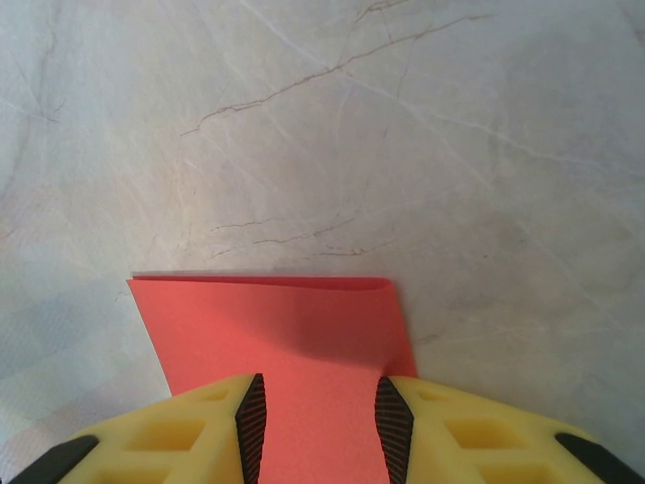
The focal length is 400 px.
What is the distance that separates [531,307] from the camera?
70 mm

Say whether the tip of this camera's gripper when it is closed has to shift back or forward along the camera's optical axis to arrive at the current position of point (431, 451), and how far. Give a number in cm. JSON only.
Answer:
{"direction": "back", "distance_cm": 3.5}

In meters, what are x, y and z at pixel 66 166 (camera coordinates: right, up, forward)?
(-0.086, 0.026, 0.134)

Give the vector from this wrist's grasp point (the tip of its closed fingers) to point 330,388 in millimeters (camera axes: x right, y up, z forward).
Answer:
(2, -2, 7)

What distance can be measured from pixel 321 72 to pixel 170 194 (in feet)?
0.187

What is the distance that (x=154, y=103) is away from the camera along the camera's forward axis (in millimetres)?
103

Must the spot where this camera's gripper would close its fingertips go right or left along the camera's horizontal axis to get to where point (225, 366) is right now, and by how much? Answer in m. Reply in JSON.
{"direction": "left", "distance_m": 0.029}

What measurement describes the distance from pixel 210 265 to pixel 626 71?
0.097 metres

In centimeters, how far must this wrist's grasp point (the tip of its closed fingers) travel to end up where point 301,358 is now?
1.1

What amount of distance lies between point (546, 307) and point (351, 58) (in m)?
0.056

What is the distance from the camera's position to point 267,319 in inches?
4.03

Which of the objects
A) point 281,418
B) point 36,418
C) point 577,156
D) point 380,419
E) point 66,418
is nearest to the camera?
point 577,156

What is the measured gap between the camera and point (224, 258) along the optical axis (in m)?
0.107

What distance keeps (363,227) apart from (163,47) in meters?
0.066

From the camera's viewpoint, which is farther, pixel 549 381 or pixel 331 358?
pixel 331 358

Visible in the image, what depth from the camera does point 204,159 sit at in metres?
0.100

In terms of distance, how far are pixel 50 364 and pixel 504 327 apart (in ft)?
0.700

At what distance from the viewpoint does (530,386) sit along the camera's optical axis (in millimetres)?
74

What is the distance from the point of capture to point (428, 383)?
0.081 meters

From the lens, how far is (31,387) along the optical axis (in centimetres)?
22.3

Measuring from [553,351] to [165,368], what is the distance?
121mm

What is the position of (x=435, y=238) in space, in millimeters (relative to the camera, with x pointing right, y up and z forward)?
(22, 1, 75)

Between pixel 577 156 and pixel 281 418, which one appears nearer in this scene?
pixel 577 156

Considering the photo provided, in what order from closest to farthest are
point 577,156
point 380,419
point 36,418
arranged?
point 577,156
point 380,419
point 36,418

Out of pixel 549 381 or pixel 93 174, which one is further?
pixel 93 174

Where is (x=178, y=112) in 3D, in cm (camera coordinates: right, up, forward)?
(-3.5, 3.3, 9.9)

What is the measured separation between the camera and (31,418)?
23.9 cm
